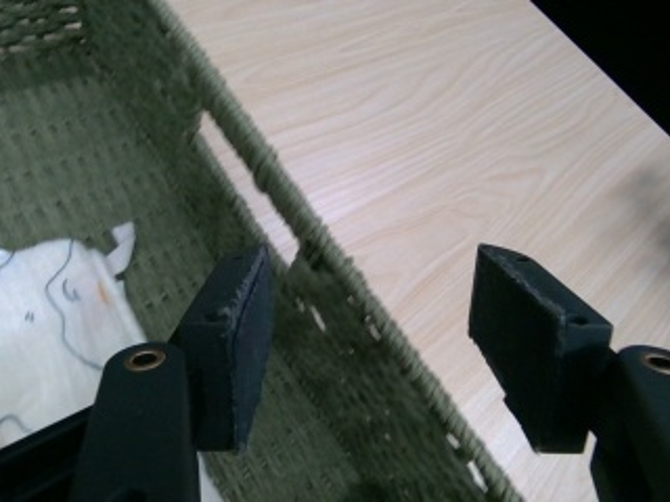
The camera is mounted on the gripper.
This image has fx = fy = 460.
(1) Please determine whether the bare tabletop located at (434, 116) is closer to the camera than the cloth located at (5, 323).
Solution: no
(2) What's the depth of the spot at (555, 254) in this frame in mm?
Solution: 364 millimetres
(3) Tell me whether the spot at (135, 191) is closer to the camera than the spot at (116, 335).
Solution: no
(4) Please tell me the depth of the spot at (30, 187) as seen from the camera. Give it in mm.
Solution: 251 millimetres
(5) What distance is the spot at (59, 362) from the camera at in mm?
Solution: 203 millimetres
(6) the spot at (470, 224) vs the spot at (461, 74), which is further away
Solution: the spot at (461, 74)
